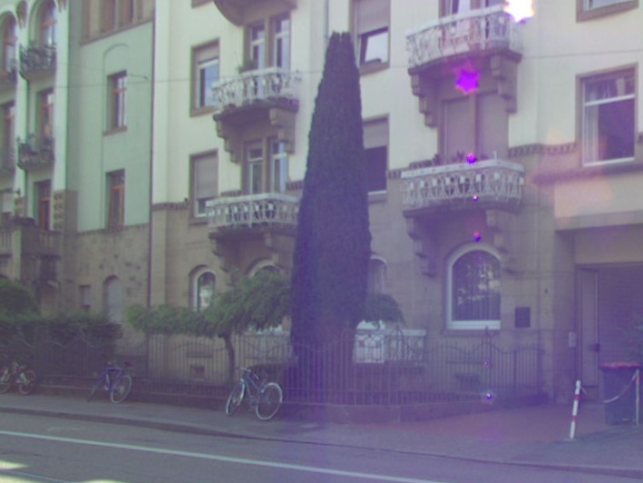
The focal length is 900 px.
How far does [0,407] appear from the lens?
21612 millimetres

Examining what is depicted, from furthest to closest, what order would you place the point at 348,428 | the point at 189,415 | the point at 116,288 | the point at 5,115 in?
1. the point at 5,115
2. the point at 116,288
3. the point at 189,415
4. the point at 348,428

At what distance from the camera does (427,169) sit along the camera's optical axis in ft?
70.0

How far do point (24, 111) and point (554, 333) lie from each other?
25685mm

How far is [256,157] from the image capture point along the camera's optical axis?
2906cm

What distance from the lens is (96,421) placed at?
720 inches

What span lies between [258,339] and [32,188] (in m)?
17.7

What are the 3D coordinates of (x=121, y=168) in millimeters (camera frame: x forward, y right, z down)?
(33829, -6835, -2445)

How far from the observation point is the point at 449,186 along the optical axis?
20808 millimetres

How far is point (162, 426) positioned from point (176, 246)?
14.8 metres

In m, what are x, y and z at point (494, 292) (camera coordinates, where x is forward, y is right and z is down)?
(21.73, 4.24, 1.20)

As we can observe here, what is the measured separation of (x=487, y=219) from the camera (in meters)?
20.2

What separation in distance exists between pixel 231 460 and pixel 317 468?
1.36m

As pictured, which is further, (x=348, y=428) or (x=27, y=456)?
(x=348, y=428)

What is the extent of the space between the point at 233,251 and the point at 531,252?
10.7m

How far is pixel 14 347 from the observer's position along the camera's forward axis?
28374 millimetres

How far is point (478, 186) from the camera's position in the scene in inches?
859

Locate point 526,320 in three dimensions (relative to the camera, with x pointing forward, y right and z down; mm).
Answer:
(20205, 4697, 1729)

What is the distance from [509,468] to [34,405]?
13.7m

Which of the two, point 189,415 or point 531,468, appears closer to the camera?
point 531,468

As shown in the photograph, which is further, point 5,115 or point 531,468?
point 5,115

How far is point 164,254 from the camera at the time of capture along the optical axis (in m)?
31.1

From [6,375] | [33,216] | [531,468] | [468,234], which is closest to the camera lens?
[531,468]
